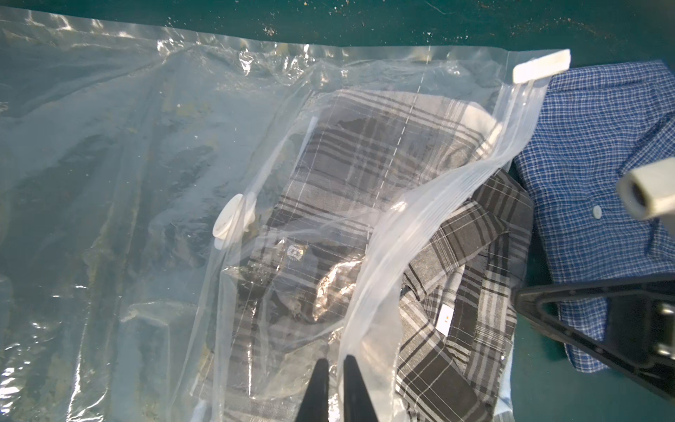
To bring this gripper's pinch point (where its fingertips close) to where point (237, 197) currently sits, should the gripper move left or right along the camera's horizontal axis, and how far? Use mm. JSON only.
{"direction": "left", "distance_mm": 86}

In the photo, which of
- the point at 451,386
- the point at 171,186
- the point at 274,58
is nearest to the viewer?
the point at 451,386

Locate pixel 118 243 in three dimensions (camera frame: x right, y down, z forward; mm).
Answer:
(-181, 23, 197)

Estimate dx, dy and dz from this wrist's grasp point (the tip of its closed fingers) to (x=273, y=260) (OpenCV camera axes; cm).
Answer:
(-4.8, -1.7, 9.1)

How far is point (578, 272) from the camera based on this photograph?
220 mm

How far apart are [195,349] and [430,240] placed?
0.206 meters

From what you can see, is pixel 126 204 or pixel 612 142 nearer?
pixel 126 204

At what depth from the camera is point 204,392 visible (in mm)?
178

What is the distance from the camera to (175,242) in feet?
0.663

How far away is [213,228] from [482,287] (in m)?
0.240

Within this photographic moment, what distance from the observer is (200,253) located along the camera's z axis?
0.202 metres

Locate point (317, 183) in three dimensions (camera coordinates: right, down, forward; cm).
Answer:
(-1.4, -2.4, 19.9)

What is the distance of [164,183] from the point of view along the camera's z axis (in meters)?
0.209

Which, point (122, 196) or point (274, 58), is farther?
point (274, 58)

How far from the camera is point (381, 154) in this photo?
207 mm

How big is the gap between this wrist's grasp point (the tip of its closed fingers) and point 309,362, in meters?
0.100

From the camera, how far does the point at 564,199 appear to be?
0.229 meters

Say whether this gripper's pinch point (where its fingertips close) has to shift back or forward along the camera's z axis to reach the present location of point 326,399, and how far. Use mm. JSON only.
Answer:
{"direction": "back", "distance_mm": 25}

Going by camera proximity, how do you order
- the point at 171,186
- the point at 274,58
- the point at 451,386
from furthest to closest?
the point at 274,58
the point at 171,186
the point at 451,386

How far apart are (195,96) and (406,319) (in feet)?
0.868

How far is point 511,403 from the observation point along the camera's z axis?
205 millimetres

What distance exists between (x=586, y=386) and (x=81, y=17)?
590 millimetres

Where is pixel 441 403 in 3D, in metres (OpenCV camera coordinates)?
(0.080, 0.133, 0.176)

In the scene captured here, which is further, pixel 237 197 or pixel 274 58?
pixel 274 58

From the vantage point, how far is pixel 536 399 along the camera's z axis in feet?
0.734

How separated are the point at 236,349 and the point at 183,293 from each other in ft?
0.210

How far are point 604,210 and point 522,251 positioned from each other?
10.9 centimetres
